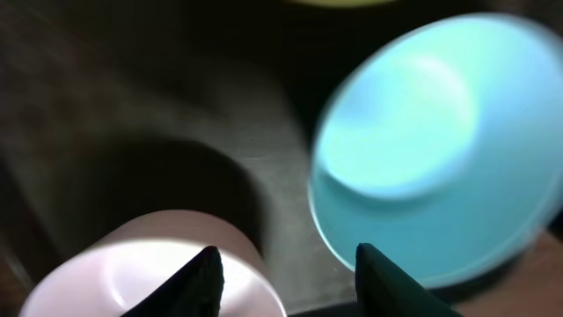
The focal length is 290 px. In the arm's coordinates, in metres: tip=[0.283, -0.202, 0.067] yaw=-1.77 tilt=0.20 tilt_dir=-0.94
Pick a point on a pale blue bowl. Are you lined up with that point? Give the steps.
Pale blue bowl: at (436, 184)
Where the gripper would land: (264, 179)
Offset right in the image ≈ 0.101 m
Offset up in the image ≈ -0.003 m
Image right, in the arm's axes = (cos(yaw), sin(yaw)) = (cos(-1.77), sin(-1.77)) = (-0.198, -0.980)
Image up, in the arm's axes = (-sin(yaw), cos(yaw)) = (0.980, -0.198)
Move = offset right × image right + offset up × image up = 0.101 × (-0.198, -0.980) + (-0.003) × (0.980, -0.198) = (-0.023, -0.098) m
Target = tip + move = (0.283, -0.202) + (-0.023, -0.098) = (0.260, -0.300) m
Distance to move = √((-0.023)² + (-0.098)²) = 0.101 m
Lined up (within 0.02 m)? 0.101 ≥ 0.02, so no
